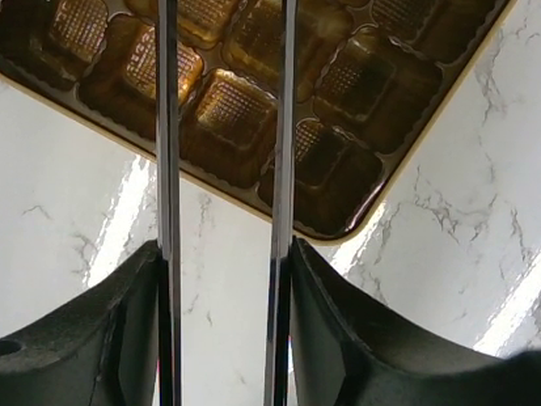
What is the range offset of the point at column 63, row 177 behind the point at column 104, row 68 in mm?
Approximately 49mm.
